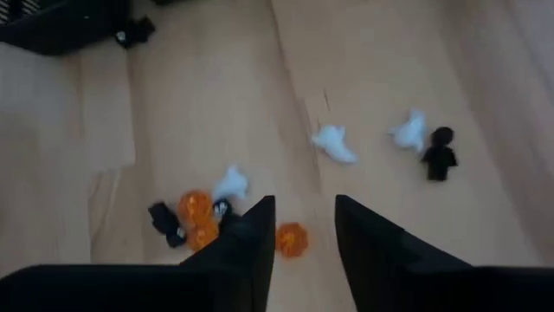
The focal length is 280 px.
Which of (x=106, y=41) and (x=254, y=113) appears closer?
(x=254, y=113)

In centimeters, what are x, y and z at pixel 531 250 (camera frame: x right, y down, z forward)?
(15.2, 5.6, 16.7)

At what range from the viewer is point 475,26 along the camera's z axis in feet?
0.675

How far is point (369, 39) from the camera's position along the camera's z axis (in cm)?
21.8

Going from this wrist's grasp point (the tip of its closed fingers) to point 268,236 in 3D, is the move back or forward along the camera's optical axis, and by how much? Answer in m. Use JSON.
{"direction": "back", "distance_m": 0.030}

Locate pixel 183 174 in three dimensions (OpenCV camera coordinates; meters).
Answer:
(-0.073, 0.014, 0.219)

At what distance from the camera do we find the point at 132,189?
0.224m

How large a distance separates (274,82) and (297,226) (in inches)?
4.39

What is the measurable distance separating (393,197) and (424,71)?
0.095 m

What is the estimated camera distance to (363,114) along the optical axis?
0.672 ft

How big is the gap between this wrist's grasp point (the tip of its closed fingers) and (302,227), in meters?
0.090

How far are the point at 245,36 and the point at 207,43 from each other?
0.034m

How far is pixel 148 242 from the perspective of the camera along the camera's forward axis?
0.211 metres

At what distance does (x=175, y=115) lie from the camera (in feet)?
0.763

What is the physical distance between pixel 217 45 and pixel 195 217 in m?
0.144

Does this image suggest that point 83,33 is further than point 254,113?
Yes

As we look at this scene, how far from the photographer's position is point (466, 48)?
0.203m

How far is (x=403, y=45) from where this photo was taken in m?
0.212

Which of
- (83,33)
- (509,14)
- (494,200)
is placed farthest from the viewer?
(83,33)

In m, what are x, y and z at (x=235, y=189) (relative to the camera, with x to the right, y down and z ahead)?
(-0.030, 0.023, 0.199)

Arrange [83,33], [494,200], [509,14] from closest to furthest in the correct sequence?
[494,200]
[509,14]
[83,33]

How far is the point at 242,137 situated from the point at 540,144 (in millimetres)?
200

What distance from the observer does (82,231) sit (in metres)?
0.223

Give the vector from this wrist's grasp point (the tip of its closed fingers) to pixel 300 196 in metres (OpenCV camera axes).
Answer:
(0.006, 0.009, 0.090)

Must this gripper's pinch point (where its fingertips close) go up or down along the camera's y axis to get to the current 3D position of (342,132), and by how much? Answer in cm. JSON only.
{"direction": "up", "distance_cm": 3.6}

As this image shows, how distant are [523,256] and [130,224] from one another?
0.870ft

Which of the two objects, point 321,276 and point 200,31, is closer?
point 321,276
